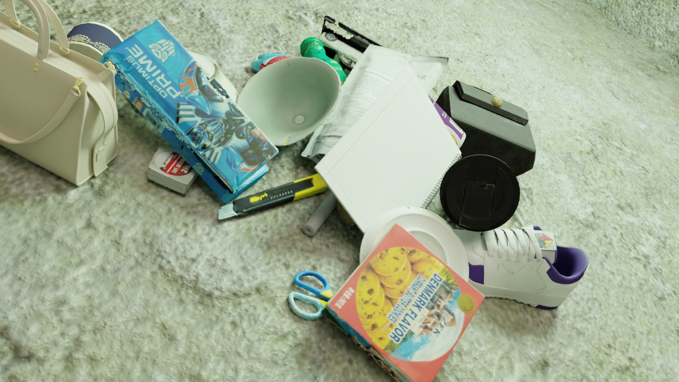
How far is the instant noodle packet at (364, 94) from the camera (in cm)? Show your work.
Edges: (303, 150), (447, 62)
Real span across the line of sight ≈ 27.0 cm
Span in pixels = √((447 - 303)² + (150 - 62)²) = 169 px
Focal length ≈ 490 px
Depth = focal length · real span / span in pixels = 490 · 27.0 / 169 = 78.3 cm
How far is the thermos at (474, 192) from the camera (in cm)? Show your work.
Edges: (439, 192), (519, 192)
Real span across the line of sight ≈ 12.4 cm
Span in pixels = 519 - 439 = 80 px
Depth = focal length · real span / span in pixels = 490 · 12.4 / 80 = 76.0 cm
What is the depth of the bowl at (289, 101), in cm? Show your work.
Edges: (258, 127), (327, 63)
Real span across the line of sight ≈ 15.2 cm
Span in pixels = √((327 - 258)² + (127 - 63)²) = 94 px
Depth = focal length · real span / span in pixels = 490 · 15.2 / 94 = 79.2 cm
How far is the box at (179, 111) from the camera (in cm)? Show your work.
Edges: (124, 40), (256, 181)
Real span across the line of sight ≈ 25.5 cm
Span in pixels = √((256 - 124)² + (181 - 40)²) = 193 px
Depth = focal length · real span / span in pixels = 490 · 25.5 / 193 = 64.7 cm
